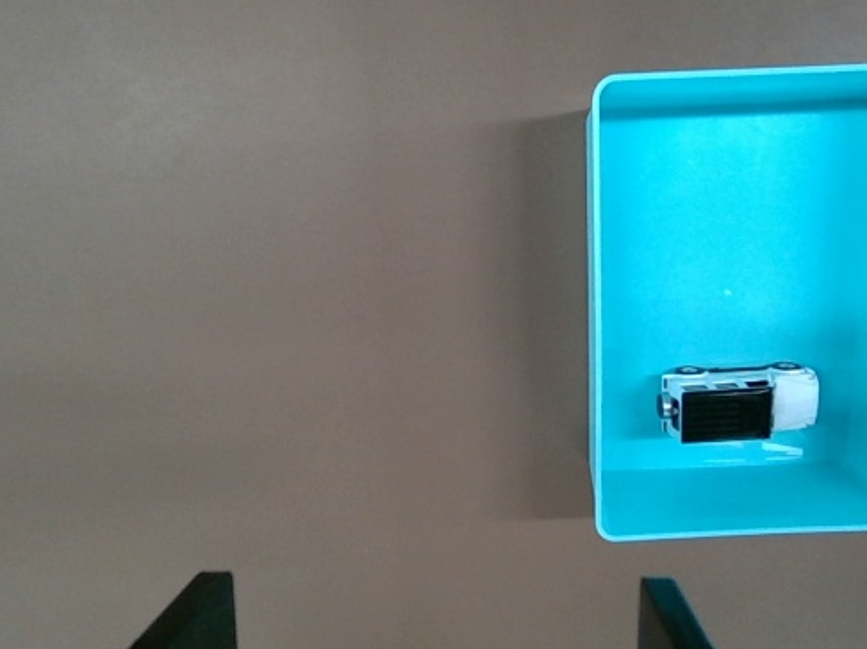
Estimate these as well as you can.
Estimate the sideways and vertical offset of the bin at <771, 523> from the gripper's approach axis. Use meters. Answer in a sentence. The sideways and vertical offset from the gripper's axis to the bin at <771, 523> is 0.221 meters right and 0.112 meters down.
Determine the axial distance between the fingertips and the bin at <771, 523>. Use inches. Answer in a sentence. Ignoring sideways offset, the bin at <771, 523> is ahead of the fingertips along the tool axis by 12.8 inches.
